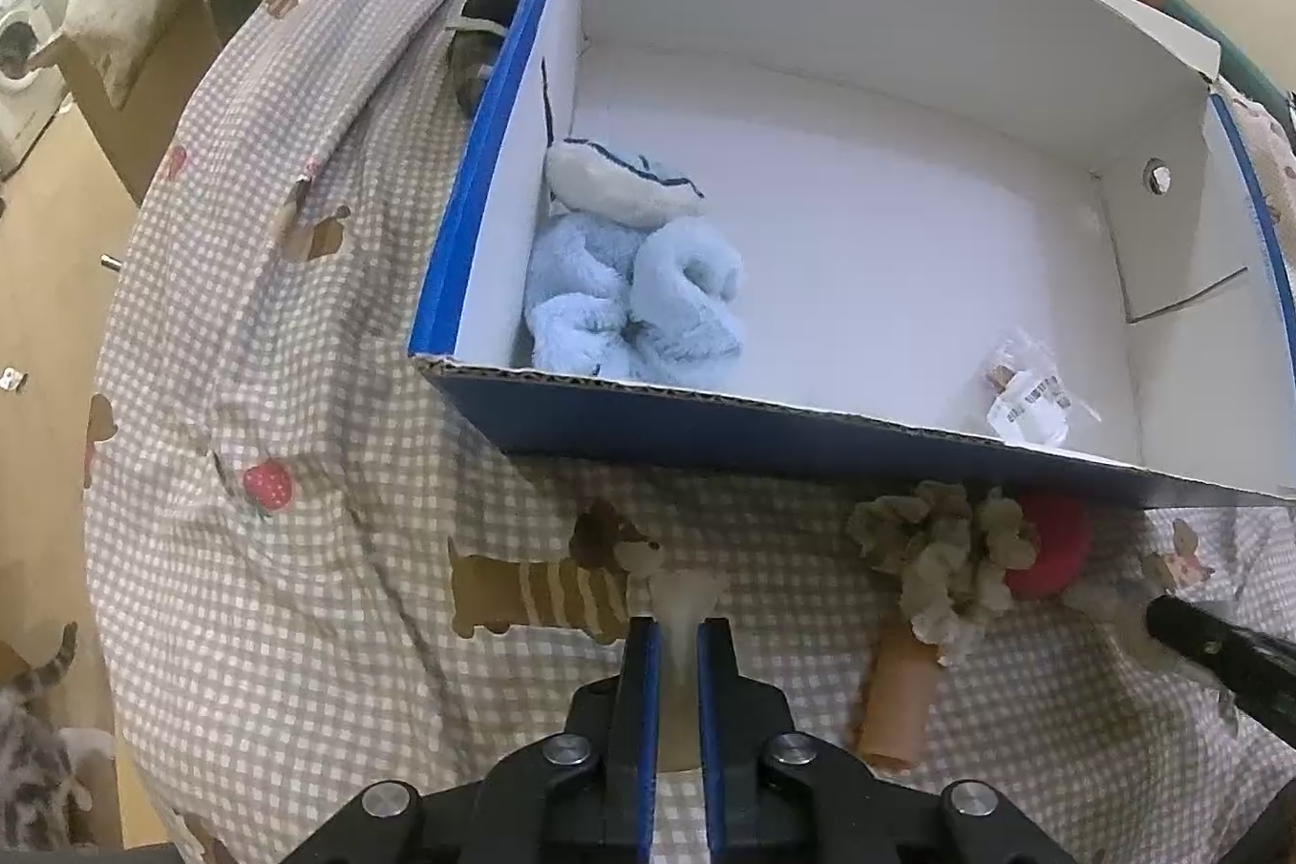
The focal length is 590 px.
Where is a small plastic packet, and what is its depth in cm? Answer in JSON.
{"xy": [1030, 410], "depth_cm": 23.7}
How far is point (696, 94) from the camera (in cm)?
24.7
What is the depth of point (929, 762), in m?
0.18
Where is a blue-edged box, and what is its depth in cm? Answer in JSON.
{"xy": [934, 142], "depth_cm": 26.2}
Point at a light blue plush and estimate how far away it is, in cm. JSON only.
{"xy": [685, 263], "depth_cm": 18.5}
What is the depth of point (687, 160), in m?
0.24
